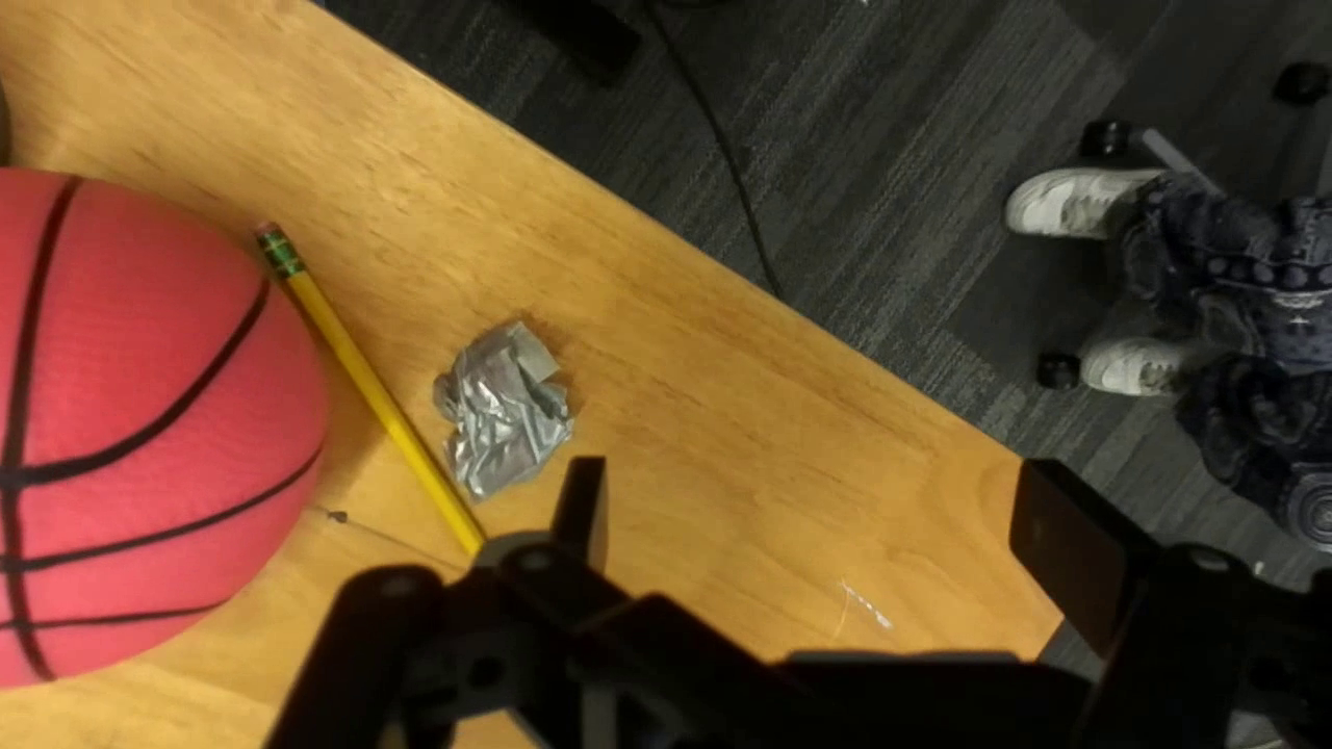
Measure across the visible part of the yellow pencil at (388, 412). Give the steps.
Real size ≈ 12.8 cm
Opposite edges: (262, 228), (481, 548)
Size in the image = √((481 - 262)² + (548 - 228)²) = 388 px
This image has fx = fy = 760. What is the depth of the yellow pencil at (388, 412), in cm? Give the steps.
Depth = focal length × real size / size in the image = 760 × 12.8 / 388 = 25.1 cm
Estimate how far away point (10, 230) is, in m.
0.149
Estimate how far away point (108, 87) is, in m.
0.222
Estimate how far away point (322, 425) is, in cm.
20.5
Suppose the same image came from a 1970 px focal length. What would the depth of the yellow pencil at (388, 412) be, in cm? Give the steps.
Depth = focal length × real size / size in the image = 1970 × 12.8 / 388 = 65.0 cm
